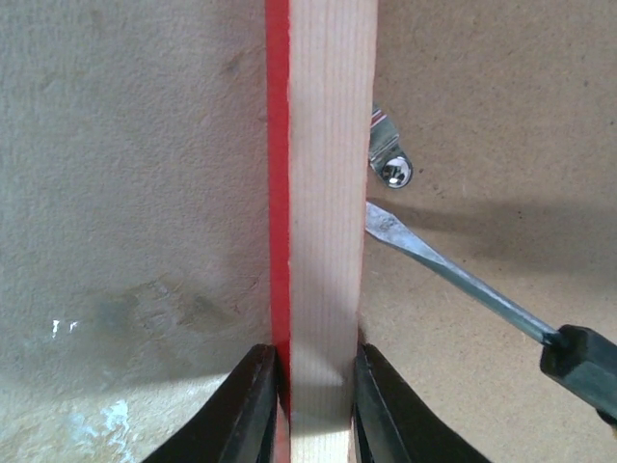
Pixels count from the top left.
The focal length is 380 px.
(1) If only the right half of the picture were blacked out, would the screwdriver near (579, 357) be mostly blacked out too?
Solution: Yes
(2) After turning the picture upside down, would the screwdriver near (579, 357) end up nearer the bottom edge than the small metal clip near (388, 159)?
Solution: No
(3) Suppose the picture is mirrored top-to-bottom. Is the small metal clip near (388, 159) then to the left or right of the screwdriver near (579, 357)?
Solution: Left
(4) Viewing this photo on a small screen that starts at the top and scrolls down, which of the screwdriver near (579, 357) or the small metal clip near (388, 159) comes into view last?
Solution: The screwdriver
